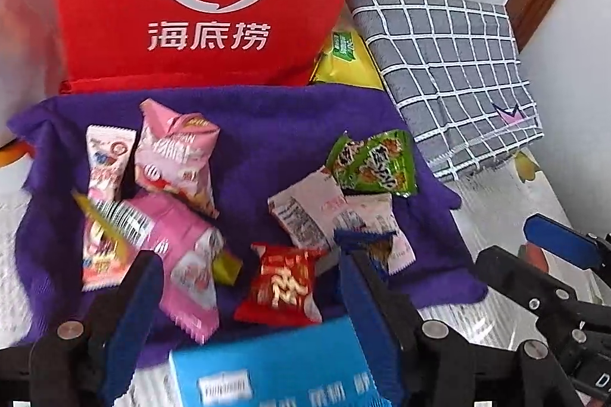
From where this photo was taken, how far away is the green packet at (379, 163)? No need to be exact. 30 cm.
Depth estimate for the purple fleece cloth at (280, 134), please. No need to be exact. 34 cm.
Compute the real length of the green packet at (379, 163). No need to be exact. 8 cm.
